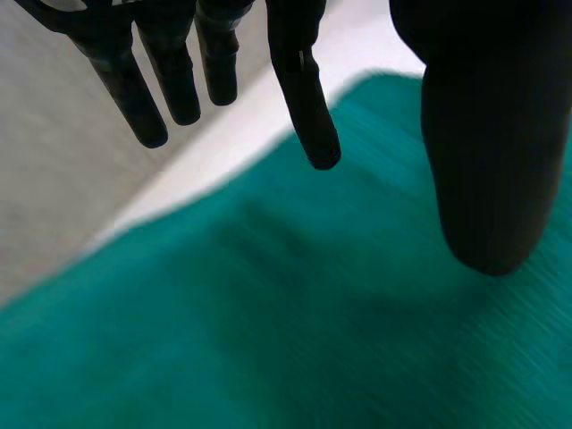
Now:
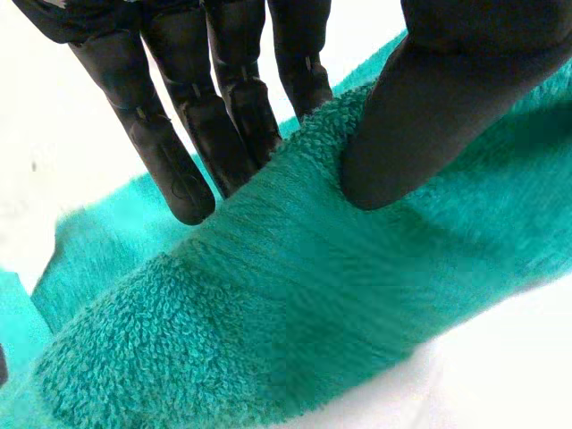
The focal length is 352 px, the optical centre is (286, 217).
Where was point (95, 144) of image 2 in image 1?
[77, 191]
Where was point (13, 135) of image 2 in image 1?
out of view
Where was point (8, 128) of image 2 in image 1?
out of view
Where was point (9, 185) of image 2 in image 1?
out of view
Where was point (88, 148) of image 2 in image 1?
[70, 196]
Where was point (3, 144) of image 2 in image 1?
out of view
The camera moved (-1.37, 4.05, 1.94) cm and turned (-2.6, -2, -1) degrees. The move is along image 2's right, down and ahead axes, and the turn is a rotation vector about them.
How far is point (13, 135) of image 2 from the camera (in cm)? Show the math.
Same point in image 1: out of view, so can't triangulate
Estimated depth ≈ 46.1 cm
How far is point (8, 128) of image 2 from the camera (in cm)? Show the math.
Same point in image 1: out of view, so can't triangulate
Estimated depth ≈ 45.6 cm
